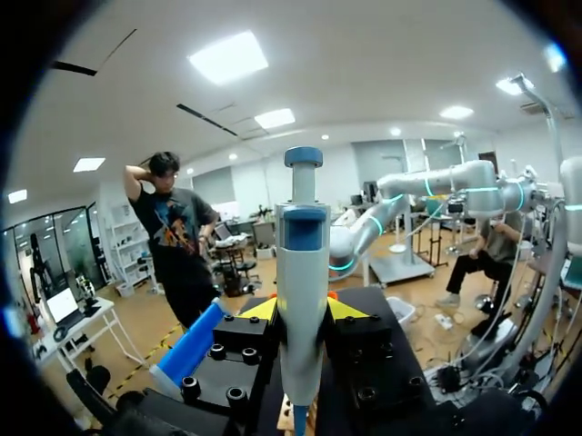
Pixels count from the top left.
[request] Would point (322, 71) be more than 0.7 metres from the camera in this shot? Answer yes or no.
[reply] Yes.
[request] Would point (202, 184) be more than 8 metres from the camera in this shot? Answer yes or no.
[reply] No.
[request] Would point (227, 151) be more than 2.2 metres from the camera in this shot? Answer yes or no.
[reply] Yes.
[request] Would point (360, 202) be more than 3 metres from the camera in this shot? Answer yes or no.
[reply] Yes.
